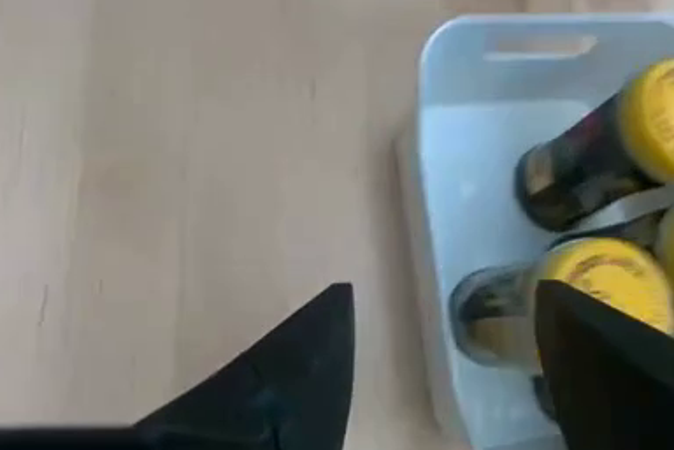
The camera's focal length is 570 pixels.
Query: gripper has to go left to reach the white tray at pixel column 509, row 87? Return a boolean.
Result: False
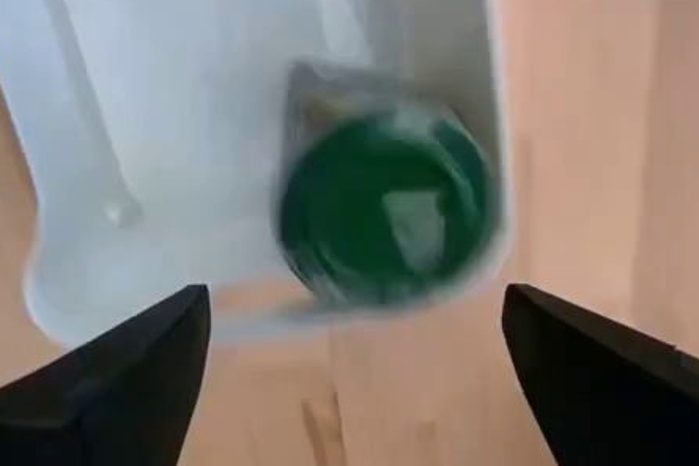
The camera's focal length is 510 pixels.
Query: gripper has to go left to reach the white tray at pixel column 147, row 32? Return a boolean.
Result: True
